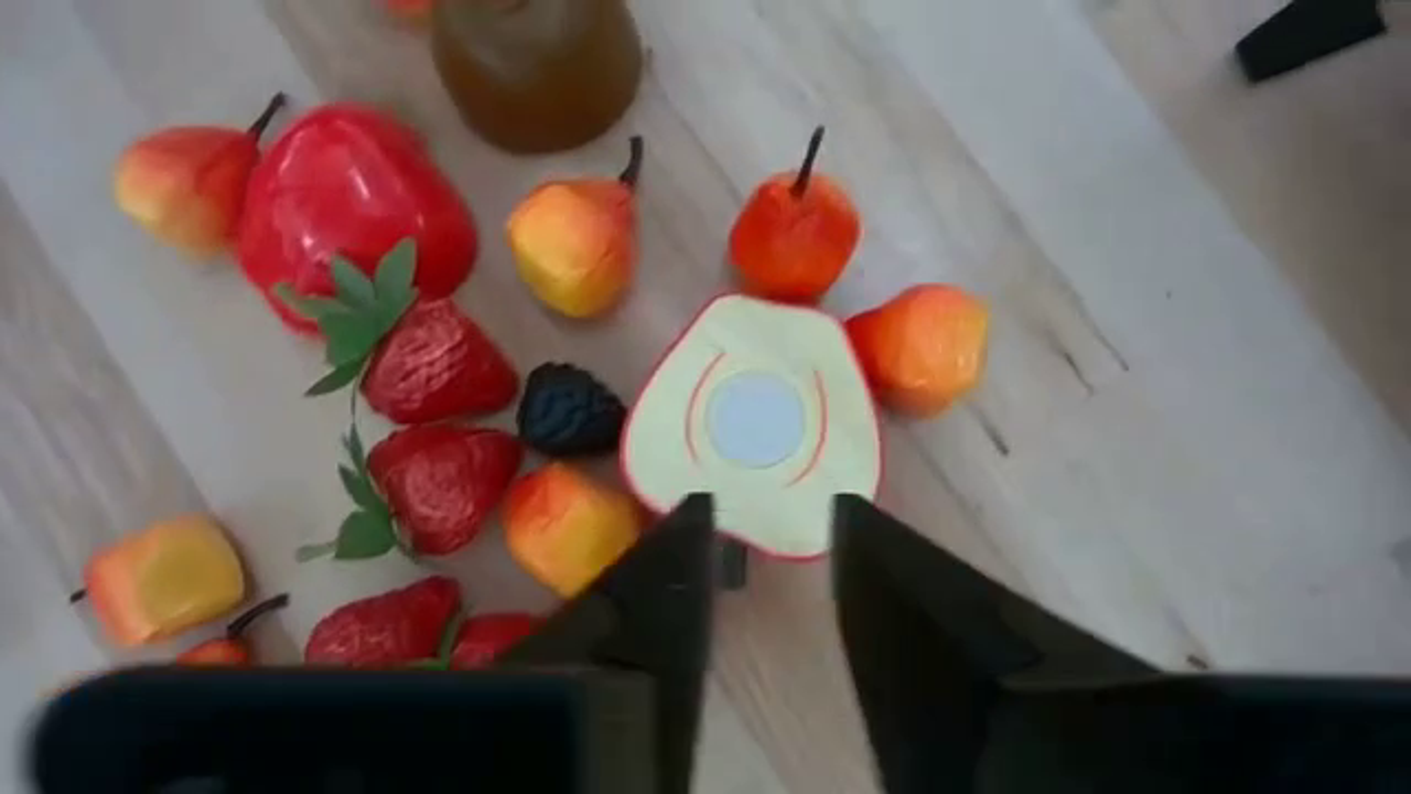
If I crop a thin strip at a time from the right side, which of the halved pale fruit at (752,422) or the red pepper at (349,190) stays in the picture longer?
The red pepper
Would a line sliding down from the top of the photo reach the red pepper at (349,190) before the dark berry at (569,417)?
Yes
From the camera's view, to catch the red pepper at (349,190) before it topples sideways into the dark berry at (569,417), put the support on its right or left side?
Right
Treating the picture as a map oriented with north at the top, which is further south: the dark berry at (569,417) or the red pepper at (349,190)?
The dark berry
Would a gripper moving from the dark berry at (569,417) to the stem at (805,173) need to go rightward in the frame?
Yes
